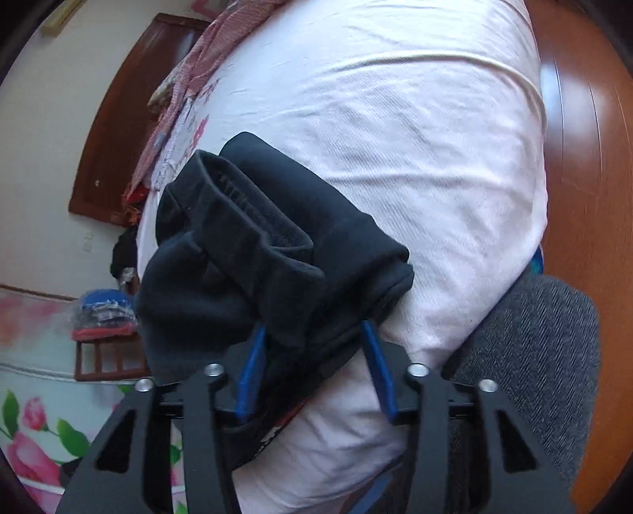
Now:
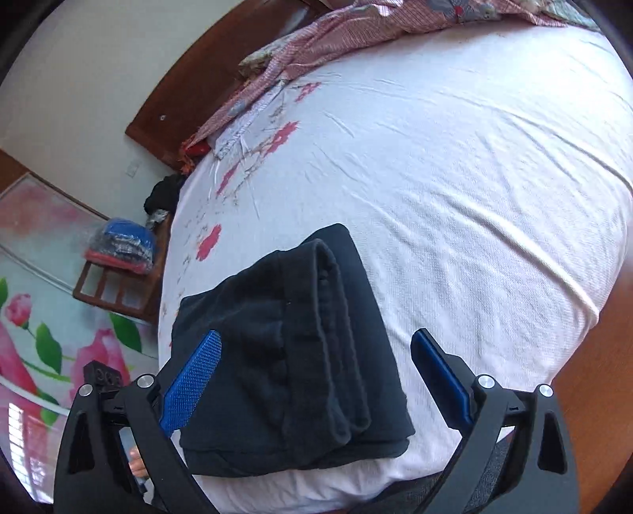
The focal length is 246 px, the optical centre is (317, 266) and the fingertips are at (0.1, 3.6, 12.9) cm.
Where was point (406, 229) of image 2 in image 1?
[307, 107]
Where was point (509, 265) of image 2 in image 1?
[406, 71]
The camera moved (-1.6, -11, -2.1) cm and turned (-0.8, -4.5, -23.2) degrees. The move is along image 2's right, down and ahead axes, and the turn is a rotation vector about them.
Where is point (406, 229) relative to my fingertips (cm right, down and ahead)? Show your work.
Match in image 1: (307, 107)
Lens distortion: too large to triangulate
Depth ≈ 21.9 cm
Right of the camera ≈ 8.4 cm
Down from the camera ≈ -3.4 cm
Offset = (right, down, depth) - fingertips = (8.4, -3.4, 21.9) - (0.1, 3.6, 12.9) = (8.3, -7.0, 9.0) cm
Is that point where the fingertips would close? no
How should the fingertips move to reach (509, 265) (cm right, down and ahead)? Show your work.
Match in image 1: (406, 71)
Lens distortion: too large to triangulate
Depth ≈ 14.6 cm
Right of the camera ≈ 14.9 cm
Down from the camera ≈ -0.1 cm
Offset = (right, down, depth) - fingertips = (14.9, -0.1, 14.6) - (0.1, 3.6, 12.9) = (14.8, -3.7, 1.7) cm
Is that point where the fingertips would close? no
